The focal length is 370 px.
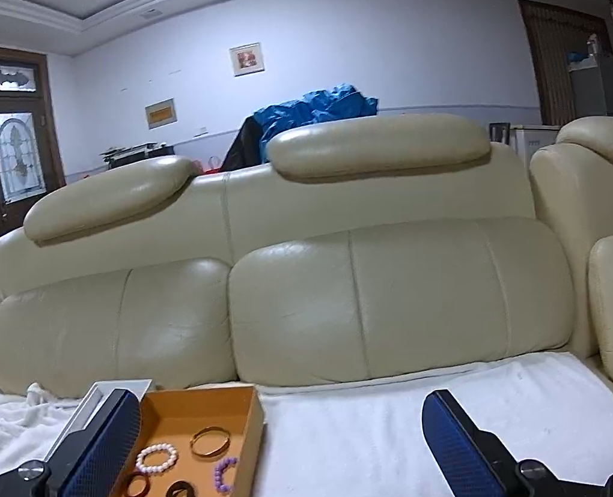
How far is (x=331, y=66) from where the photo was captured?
12.170 ft

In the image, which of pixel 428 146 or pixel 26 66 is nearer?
pixel 428 146

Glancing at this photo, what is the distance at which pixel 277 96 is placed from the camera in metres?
3.81

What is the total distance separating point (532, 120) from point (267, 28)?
3253 millimetres

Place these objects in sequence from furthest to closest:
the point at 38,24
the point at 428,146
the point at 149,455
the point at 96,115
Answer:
the point at 96,115
the point at 38,24
the point at 428,146
the point at 149,455

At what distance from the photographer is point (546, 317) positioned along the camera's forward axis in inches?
24.16

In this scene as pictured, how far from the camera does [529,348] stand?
600 millimetres

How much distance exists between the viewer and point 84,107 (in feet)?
12.65

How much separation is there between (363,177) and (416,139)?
14.4 cm

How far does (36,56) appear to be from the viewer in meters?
2.96

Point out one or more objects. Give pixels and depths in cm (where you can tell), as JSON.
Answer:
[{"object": "white box lid", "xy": [99, 402]}, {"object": "white towel", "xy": [369, 480], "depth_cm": 38.8}, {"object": "gold bangle", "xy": [211, 441]}, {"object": "orange tray", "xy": [246, 486], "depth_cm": 38.3}, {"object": "dark ring", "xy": [181, 495]}]

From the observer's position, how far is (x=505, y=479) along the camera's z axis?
2.54 inches

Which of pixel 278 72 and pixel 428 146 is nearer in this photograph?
pixel 428 146

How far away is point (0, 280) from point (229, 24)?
151.08 inches

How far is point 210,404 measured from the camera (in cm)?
53.3

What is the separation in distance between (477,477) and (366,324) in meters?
0.55

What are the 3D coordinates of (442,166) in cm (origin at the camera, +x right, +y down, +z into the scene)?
(30.6, -19.0, 78.5)

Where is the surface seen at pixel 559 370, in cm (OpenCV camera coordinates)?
(46.2, 20.0, 52.5)
